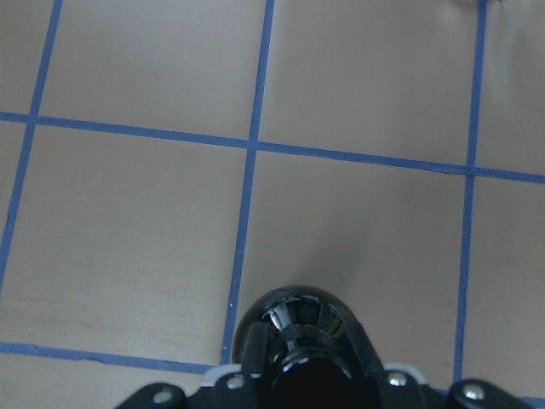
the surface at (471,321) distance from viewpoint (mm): 418
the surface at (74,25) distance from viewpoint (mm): 445
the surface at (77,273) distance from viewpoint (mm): 408
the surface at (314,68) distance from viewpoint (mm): 450
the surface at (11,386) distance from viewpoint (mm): 390
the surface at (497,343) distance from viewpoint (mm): 416
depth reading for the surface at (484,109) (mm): 451
